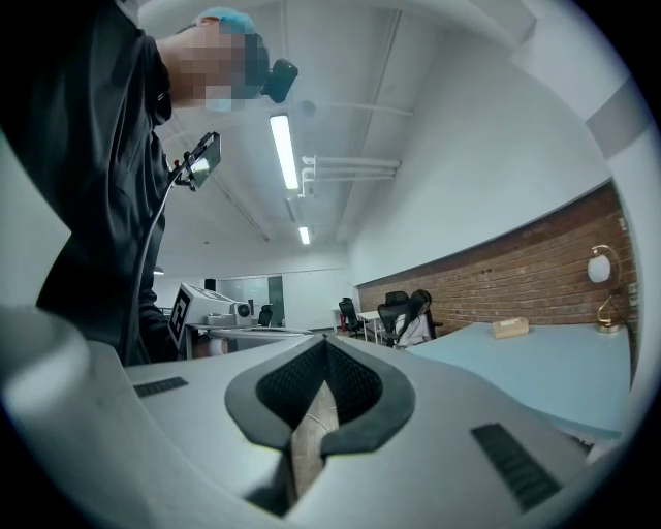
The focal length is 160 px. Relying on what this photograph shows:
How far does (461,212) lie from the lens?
108.0cm

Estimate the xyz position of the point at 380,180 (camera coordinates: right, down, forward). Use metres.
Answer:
(0.937, -1.421, 2.505)

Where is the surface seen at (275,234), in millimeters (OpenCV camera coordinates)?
(-1679, -833, 4767)

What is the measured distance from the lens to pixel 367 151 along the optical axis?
200.6 cm

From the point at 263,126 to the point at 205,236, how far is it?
3632mm

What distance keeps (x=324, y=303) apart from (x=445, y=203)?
4.260m

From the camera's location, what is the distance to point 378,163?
6.114ft

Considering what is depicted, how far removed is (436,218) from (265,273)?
4.650 metres

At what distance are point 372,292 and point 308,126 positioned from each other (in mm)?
3755

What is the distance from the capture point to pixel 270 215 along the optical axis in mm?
3751

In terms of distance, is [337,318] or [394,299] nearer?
[394,299]

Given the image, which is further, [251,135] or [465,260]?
[251,135]

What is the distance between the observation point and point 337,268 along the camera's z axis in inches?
200.71

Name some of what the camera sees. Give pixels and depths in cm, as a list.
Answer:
- ceiling strip [284, 150]: 160.3 cm

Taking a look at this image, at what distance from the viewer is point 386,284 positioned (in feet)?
10.023

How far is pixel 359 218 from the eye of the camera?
12.783 ft

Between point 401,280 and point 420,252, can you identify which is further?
point 401,280

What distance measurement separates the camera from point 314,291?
16.029 feet
